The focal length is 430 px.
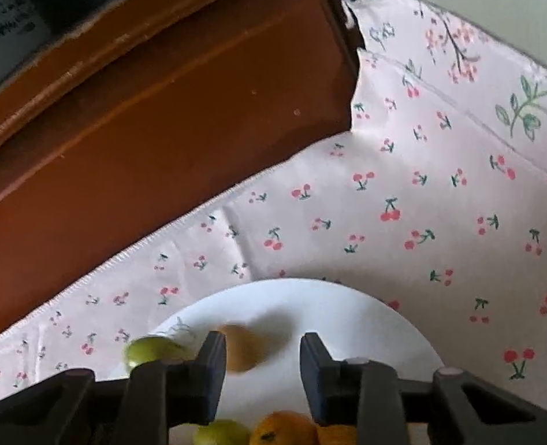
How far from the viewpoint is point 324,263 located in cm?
25.0

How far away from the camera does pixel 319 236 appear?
26.6cm

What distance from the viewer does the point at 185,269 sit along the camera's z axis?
29.6 cm

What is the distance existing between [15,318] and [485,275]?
0.385 metres

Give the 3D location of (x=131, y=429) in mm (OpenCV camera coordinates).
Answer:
(-24, 35, 64)

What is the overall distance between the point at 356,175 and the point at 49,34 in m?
0.421

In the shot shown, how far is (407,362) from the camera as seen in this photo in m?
0.174

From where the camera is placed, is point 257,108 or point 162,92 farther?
point 257,108

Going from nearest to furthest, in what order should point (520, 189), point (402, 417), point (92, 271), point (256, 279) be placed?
point (402, 417) → point (520, 189) → point (256, 279) → point (92, 271)

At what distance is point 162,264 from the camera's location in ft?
1.011

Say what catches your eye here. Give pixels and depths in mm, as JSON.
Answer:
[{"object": "white plate", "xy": [322, 300], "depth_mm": 215}, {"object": "blurred tan fruit", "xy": [243, 346], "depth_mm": 218}]

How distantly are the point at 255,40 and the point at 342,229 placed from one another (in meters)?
0.137

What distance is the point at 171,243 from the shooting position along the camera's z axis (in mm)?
317

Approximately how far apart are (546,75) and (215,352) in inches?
6.01

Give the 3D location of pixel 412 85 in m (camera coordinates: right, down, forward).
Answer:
(0.083, -0.082, 0.238)

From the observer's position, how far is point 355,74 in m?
0.305

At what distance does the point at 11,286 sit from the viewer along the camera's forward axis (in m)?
0.325

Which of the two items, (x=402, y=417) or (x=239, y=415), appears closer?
(x=402, y=417)
